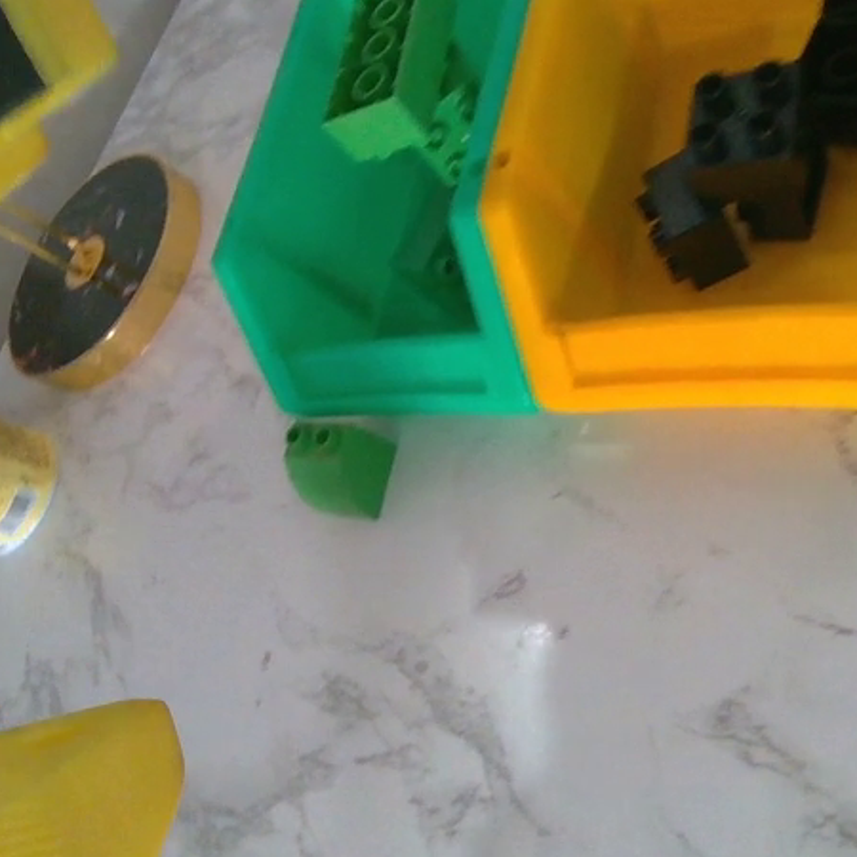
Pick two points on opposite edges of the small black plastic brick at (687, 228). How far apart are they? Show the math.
Real size ~ 4.2 cm
Endpoints: (654, 169), (717, 282)
Apparent size = sqrt((717 - 654)**2 + (282 - 169)**2) = 129 px
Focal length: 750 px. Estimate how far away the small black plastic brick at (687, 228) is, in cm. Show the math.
Distance from the camera = focal length * real size / apparent size = 750 * 4.2 / 129 = 24.4 cm
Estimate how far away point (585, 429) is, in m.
0.27
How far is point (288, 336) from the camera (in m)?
0.29
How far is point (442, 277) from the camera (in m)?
0.28
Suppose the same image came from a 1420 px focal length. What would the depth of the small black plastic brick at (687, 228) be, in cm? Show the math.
Distance from the camera = focal length * real size / apparent size = 1420 * 4.2 / 129 = 46.2 cm
